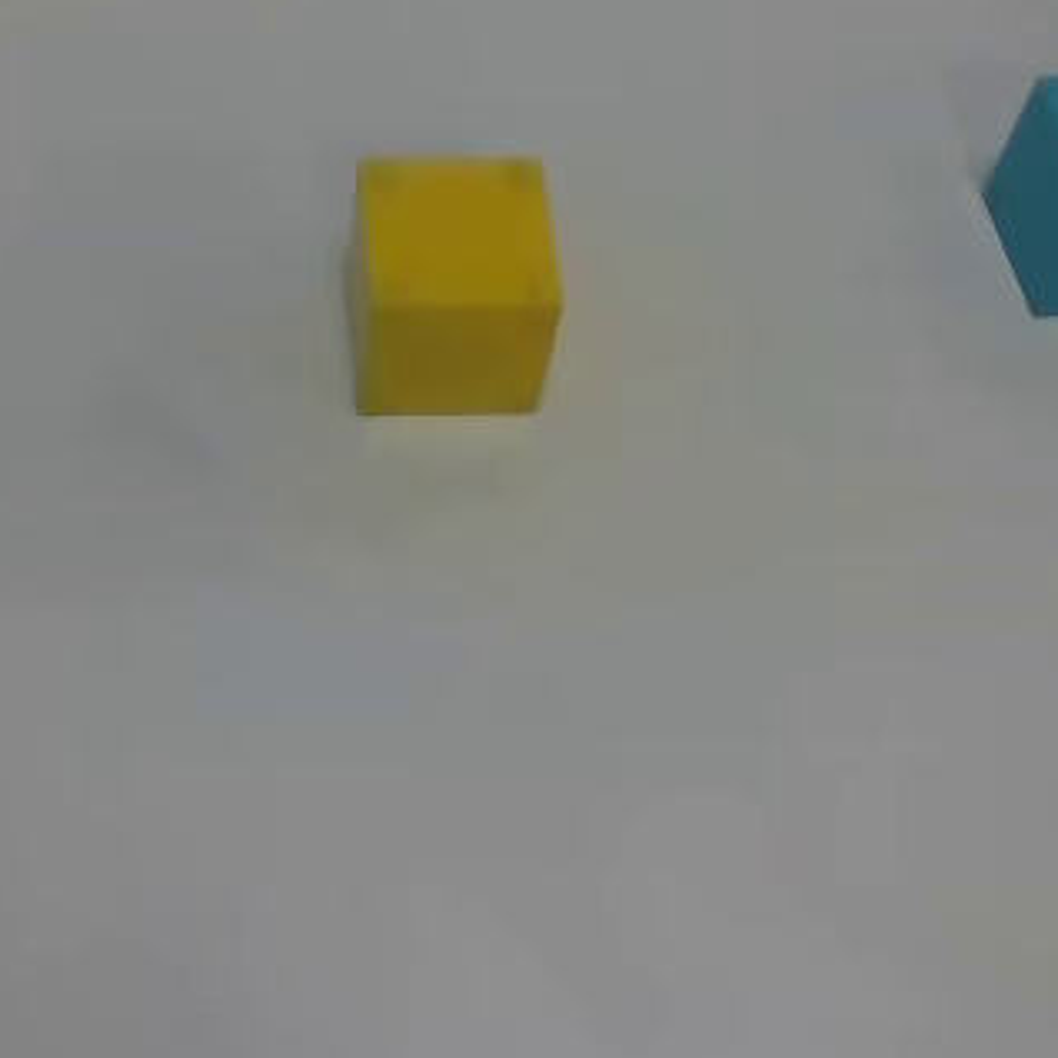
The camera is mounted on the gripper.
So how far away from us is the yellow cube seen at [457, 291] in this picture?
Approximately 0.411 m.
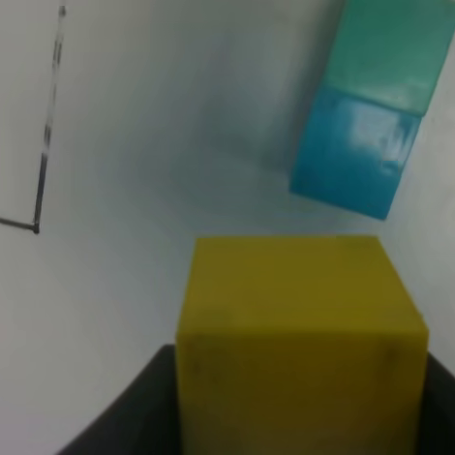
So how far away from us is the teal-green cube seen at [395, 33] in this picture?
Approximately 0.217 m.
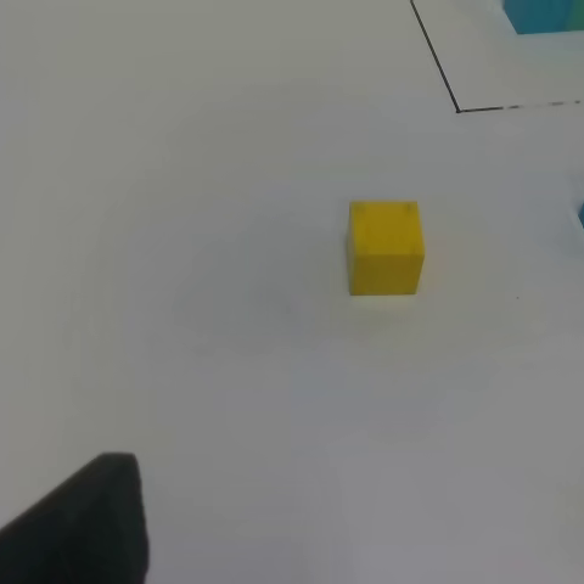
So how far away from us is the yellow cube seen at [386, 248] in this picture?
Approximately 0.412 m.
